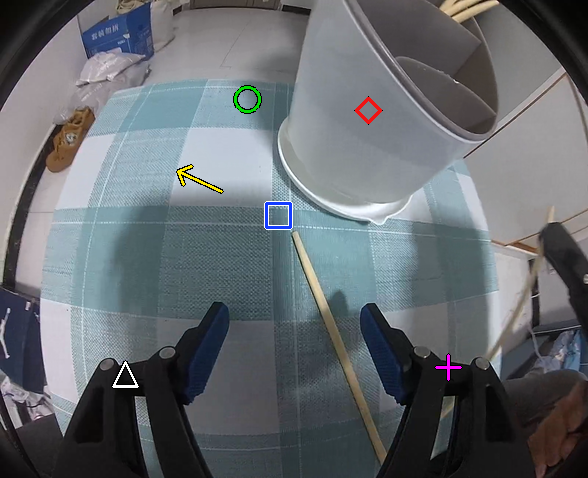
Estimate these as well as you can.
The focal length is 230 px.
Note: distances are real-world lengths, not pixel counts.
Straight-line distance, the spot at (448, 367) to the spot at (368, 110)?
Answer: 10.7 centimeters
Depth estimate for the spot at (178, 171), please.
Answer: 14.2 centimeters
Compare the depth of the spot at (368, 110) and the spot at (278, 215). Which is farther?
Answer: the spot at (278, 215)
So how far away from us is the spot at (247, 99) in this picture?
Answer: 17.6 centimeters
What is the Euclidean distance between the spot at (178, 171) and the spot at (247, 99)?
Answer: 10.0 centimeters
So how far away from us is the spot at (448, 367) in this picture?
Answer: 6.7 centimeters
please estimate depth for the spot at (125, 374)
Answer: 6.0 centimeters
